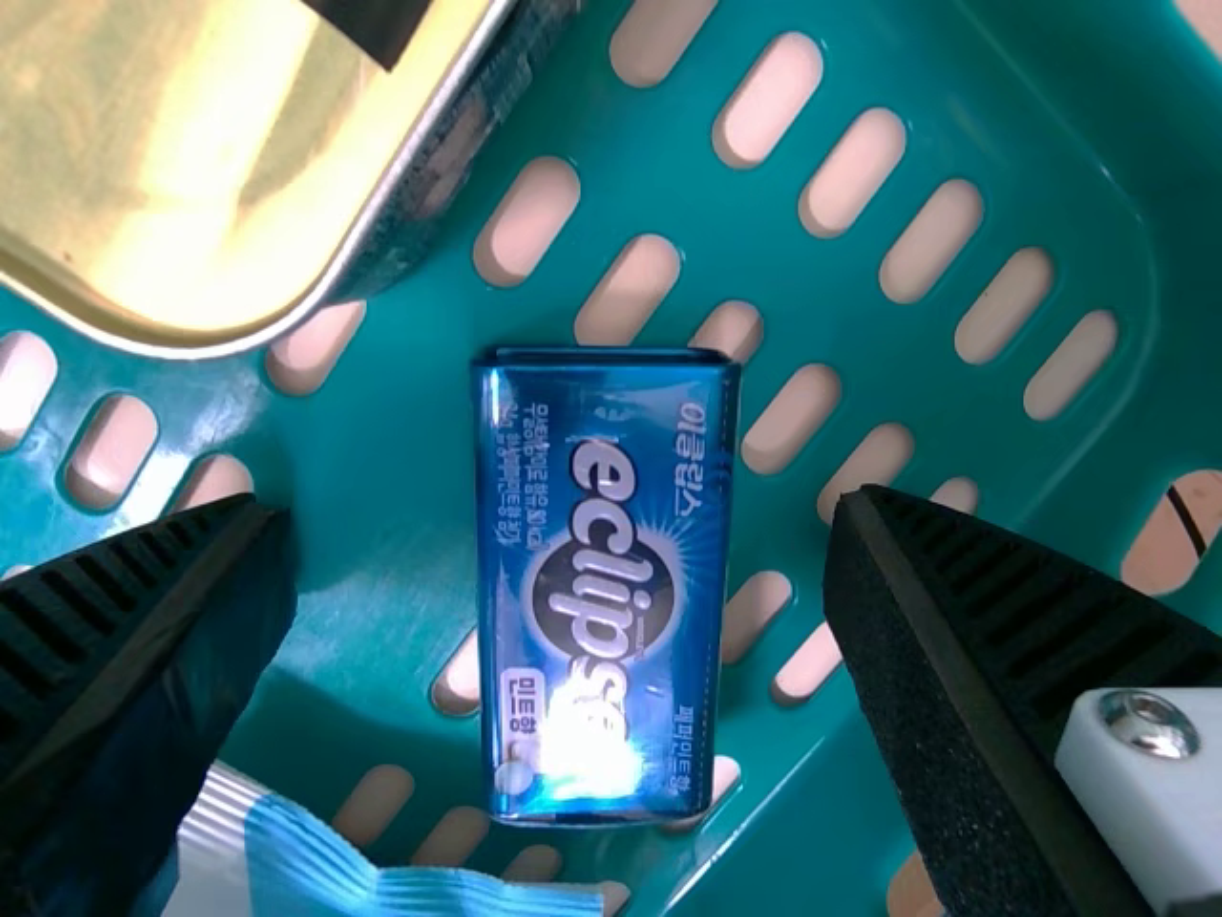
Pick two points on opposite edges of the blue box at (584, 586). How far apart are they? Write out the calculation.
Actual size ≈ 3.7 cm
Endpoints: (480, 586), (724, 586)
Size in the image = 724 - 480 = 244 px
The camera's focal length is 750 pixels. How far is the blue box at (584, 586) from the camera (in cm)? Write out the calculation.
Distance from the camera = focal length · actual size / size in the image = 750 · 3.7 / 244 = 11.4 cm
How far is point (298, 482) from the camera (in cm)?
12.7
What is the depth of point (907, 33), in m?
0.114
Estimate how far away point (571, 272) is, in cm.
12.1
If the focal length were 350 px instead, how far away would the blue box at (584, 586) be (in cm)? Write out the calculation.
Distance from the camera = focal length · actual size / size in the image = 350 · 3.7 / 244 = 5.3 cm
